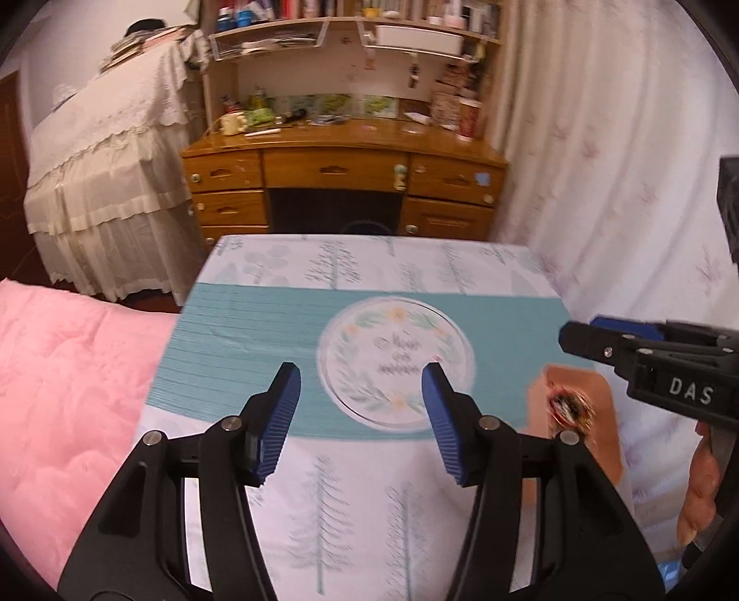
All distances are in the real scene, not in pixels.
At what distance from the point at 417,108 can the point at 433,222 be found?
0.641 metres

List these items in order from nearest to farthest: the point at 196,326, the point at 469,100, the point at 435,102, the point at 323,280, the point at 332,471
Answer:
the point at 332,471, the point at 196,326, the point at 323,280, the point at 469,100, the point at 435,102

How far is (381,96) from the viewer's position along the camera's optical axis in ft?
3.688

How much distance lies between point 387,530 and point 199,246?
131.2cm

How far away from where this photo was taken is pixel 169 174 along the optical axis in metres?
0.881

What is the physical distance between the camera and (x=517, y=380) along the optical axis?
333 mm

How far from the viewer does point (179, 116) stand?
2.645ft

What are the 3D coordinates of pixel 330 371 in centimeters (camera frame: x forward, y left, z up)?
(34.1, 4.0, -10.1)

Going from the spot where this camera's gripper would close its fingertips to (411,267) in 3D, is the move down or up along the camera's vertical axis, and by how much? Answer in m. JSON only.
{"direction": "up", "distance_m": 0.073}

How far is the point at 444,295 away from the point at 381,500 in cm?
31.6

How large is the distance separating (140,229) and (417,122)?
1321 millimetres

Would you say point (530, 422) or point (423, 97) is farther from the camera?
point (423, 97)

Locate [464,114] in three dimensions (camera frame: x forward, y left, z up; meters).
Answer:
(0.887, -0.394, 0.671)

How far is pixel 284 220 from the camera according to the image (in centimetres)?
101.9

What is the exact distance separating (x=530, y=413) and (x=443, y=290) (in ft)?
0.788

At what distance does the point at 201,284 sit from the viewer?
1.429 feet

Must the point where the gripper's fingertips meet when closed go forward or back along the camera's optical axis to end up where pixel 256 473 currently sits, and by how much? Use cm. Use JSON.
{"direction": "back", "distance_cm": 6.9}

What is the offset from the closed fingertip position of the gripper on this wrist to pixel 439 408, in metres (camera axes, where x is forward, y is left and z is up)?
(-0.039, -0.028, -0.007)

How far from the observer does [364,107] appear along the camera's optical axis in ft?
3.830

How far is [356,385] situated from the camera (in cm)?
32.8

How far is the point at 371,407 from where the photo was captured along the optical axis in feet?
1.012

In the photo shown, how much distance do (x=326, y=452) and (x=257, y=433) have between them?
0.237 metres

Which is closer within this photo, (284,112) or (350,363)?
(350,363)

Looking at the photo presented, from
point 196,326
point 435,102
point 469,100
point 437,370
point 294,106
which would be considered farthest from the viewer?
point 294,106

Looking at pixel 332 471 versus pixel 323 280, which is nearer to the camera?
pixel 332 471

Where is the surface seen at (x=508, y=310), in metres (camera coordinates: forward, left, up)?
(0.424, -0.242, -0.034)

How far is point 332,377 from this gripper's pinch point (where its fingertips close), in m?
0.220
